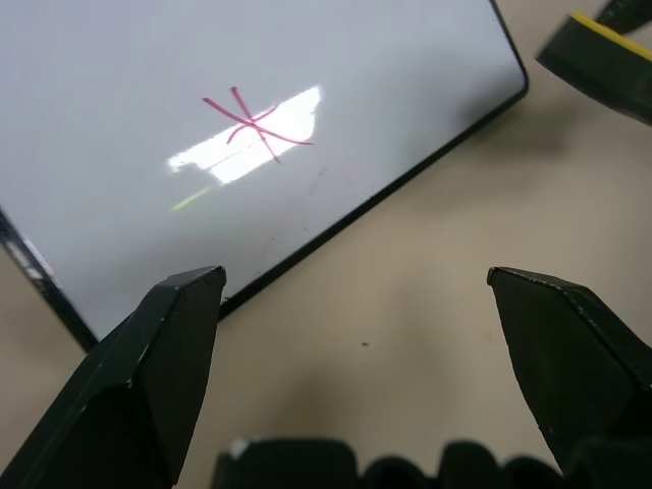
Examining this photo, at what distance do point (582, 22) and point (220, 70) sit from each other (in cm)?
13.9

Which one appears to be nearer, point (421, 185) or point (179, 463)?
point (179, 463)

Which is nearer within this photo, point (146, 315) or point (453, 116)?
point (146, 315)

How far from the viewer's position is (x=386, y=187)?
0.632 feet

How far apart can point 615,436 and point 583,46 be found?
147 millimetres

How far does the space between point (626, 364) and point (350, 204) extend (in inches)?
5.15

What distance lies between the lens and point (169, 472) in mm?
66

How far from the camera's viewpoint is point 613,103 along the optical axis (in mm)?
148

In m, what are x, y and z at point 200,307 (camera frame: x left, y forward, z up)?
(0.026, 0.083, -0.013)

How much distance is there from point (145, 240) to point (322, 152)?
0.082 metres

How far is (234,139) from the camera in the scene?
15.6 centimetres

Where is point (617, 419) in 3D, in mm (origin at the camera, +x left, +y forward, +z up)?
(-45, 61, -27)

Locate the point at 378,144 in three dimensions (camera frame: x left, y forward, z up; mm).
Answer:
(-25, 192, 49)

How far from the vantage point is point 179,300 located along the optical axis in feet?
0.238

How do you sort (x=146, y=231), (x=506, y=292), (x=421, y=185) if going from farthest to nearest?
1. (x=421, y=185)
2. (x=146, y=231)
3. (x=506, y=292)

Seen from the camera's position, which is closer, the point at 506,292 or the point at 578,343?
the point at 578,343

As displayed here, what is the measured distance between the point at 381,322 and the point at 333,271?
28 mm

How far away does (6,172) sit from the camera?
11.8 cm

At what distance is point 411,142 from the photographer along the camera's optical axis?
203 mm

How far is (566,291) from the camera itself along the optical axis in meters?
0.074

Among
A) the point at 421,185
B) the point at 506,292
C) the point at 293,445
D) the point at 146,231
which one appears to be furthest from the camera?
the point at 421,185

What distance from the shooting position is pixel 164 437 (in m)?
0.065

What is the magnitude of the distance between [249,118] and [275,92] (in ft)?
0.059
